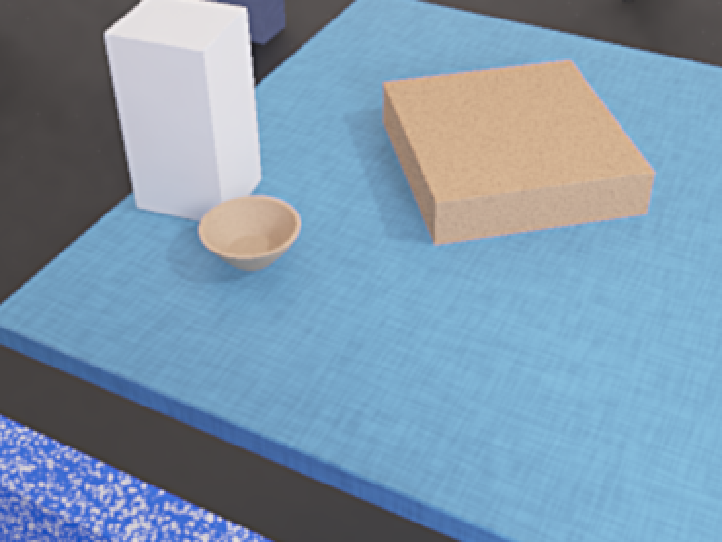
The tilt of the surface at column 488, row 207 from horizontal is 90 degrees.
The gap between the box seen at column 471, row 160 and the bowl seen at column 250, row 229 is 13.3 centimetres.
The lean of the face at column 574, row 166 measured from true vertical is 90 degrees.
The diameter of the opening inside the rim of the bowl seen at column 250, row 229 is 9.1 centimetres.
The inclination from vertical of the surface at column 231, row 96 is 0 degrees.
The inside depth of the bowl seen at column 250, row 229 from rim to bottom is 3.2 centimetres.
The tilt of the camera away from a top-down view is 49 degrees.
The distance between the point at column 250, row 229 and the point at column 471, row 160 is 23.8 centimetres.
